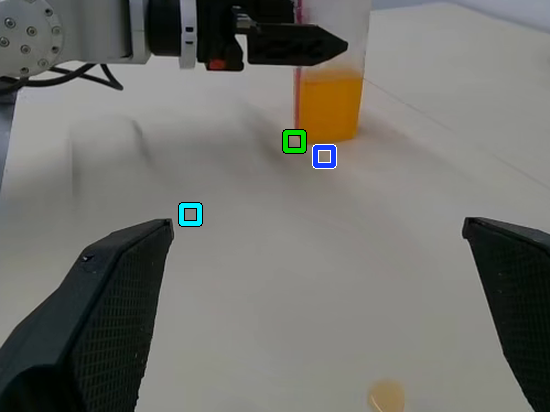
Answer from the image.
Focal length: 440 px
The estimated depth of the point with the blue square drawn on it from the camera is 37.1 cm.
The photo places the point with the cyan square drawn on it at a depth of 30.9 cm.
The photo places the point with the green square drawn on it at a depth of 39.4 cm.
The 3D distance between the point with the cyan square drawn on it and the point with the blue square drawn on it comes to 12.9 cm.
